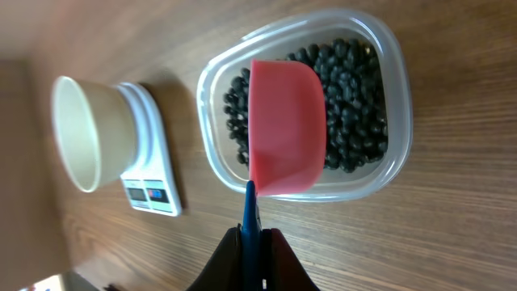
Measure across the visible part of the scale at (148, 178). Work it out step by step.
Real size: about 21.8 cm
Edge pixels: (126, 82), (155, 213)
Size in pixels = sqrt((155 - 126)^2 + (213 - 82)^2) = 134 px
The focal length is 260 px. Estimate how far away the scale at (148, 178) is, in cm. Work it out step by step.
Depth = focal length * real size / size in pixels = 260 * 21.8 / 134 = 42.3 cm
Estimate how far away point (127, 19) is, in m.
0.425
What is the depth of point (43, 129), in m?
0.898
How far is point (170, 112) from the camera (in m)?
0.393
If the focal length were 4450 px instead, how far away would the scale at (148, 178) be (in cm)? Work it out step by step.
Depth = focal length * real size / size in pixels = 4450 * 21.8 / 134 = 724.0 cm
